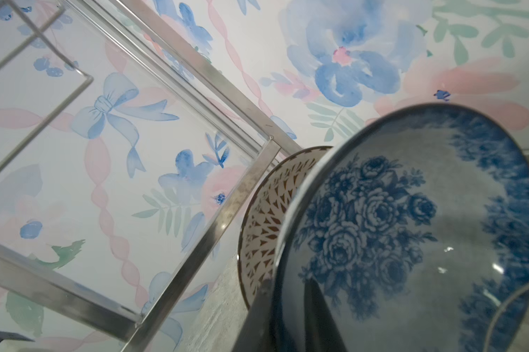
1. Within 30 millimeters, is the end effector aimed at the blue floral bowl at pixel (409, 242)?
No.
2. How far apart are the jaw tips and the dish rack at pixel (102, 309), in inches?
5.3 inches.
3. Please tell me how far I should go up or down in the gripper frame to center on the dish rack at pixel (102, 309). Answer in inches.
2.2 inches down.
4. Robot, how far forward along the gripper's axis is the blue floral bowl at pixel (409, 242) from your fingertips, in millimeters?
28 millimeters.
